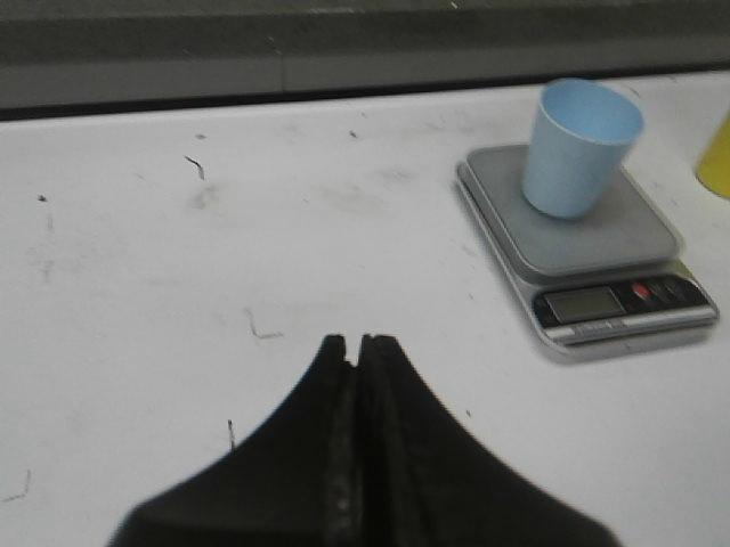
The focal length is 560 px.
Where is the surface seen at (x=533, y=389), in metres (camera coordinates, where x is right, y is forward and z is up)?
(0.114, 0.384, -0.096)

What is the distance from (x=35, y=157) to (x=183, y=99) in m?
0.145

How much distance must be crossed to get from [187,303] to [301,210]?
130 mm

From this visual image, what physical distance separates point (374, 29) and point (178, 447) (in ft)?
1.352

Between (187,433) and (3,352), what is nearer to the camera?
(187,433)

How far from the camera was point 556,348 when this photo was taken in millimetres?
389

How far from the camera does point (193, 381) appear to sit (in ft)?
1.200

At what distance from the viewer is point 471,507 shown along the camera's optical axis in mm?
62

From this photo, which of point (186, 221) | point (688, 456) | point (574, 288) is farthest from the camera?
point (186, 221)

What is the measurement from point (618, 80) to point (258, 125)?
0.442m

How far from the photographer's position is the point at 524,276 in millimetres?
419

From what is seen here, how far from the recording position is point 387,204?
1.637 feet

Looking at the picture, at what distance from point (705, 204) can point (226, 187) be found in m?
0.451

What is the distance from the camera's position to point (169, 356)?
0.376m

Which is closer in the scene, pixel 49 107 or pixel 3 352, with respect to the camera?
pixel 3 352

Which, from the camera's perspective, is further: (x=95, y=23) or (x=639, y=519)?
(x=95, y=23)

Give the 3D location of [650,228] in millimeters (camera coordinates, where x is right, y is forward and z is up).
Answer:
(229, 453, 16)

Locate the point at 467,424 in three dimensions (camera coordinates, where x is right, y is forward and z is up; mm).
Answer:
(65, 362, -114)

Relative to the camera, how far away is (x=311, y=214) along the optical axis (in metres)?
0.481

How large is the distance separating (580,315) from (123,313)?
0.324m

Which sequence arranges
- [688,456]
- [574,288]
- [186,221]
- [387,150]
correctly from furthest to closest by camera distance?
[387,150]
[186,221]
[574,288]
[688,456]

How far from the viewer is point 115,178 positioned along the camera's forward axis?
489mm

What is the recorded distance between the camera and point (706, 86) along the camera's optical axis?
2.286 feet
